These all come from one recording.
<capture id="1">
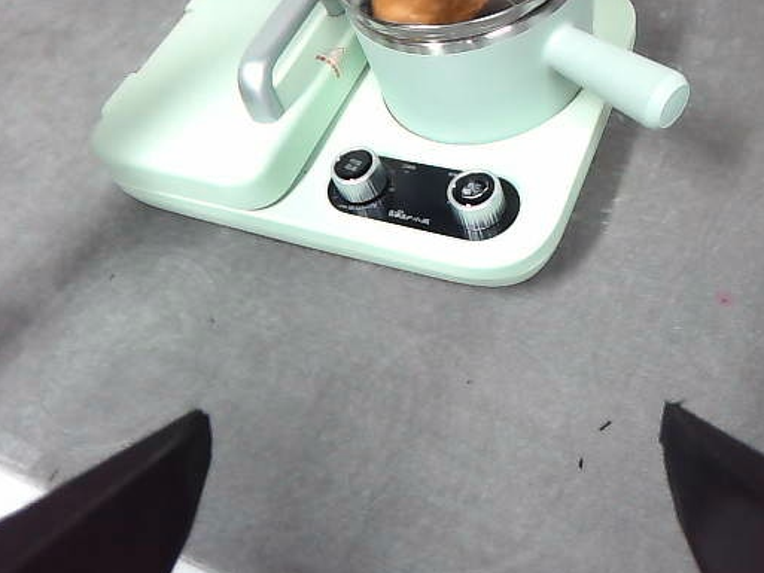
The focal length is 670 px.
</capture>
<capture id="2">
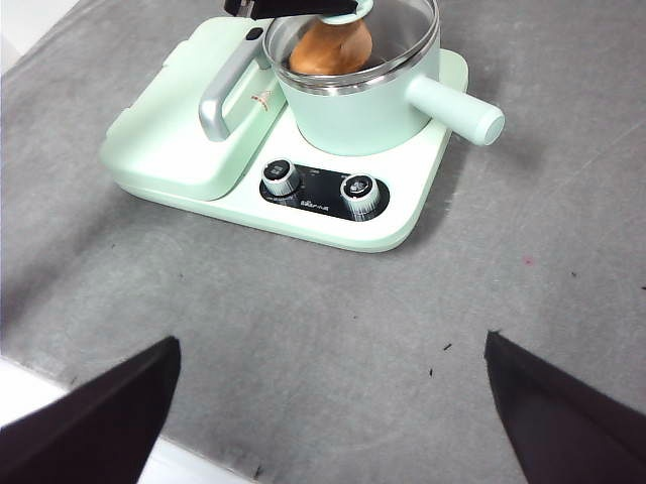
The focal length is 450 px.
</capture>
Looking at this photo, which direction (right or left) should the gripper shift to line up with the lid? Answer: left
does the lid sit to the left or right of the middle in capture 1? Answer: left
